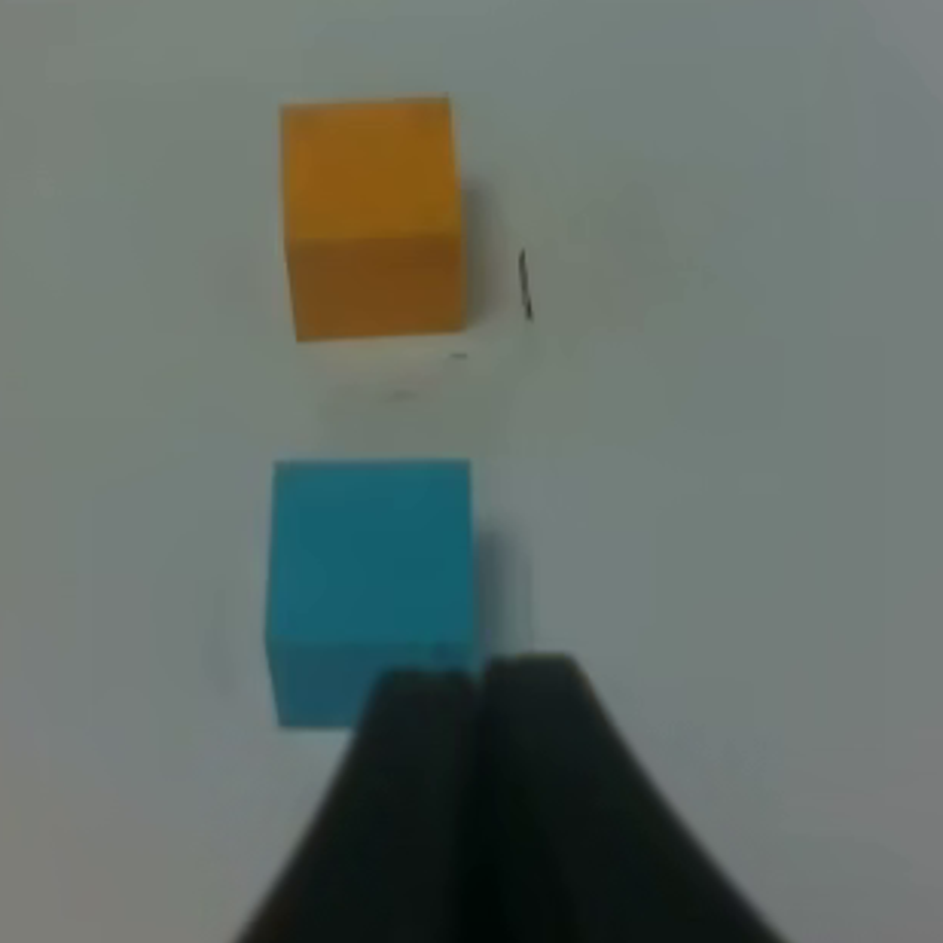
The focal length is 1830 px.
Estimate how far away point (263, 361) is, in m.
0.428
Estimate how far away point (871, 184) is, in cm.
45.3
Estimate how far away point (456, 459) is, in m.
0.410
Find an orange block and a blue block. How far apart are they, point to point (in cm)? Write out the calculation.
Orange block: pixel (376, 270), depth ≈ 41.2 cm
Blue block: pixel (370, 593), depth ≈ 35.6 cm
Offset in the image plane ≈ 6.4 cm
Depth offset = 41.2 − 35.6 = 5.6 cm
Straight-line distance = √(offset in the image plane² + depth offset²) = √(6.4² + 5.6²) = 8.5 cm
